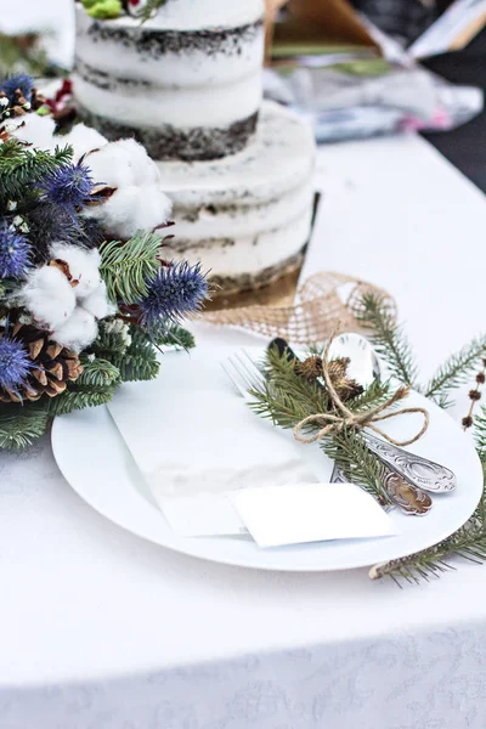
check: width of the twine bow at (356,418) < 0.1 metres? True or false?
true
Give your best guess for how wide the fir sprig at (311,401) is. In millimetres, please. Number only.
55
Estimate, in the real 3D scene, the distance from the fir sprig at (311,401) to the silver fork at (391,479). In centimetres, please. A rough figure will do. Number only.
10
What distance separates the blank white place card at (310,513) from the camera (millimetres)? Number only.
776
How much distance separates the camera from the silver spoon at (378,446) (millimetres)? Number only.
841
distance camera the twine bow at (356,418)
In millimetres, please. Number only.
856
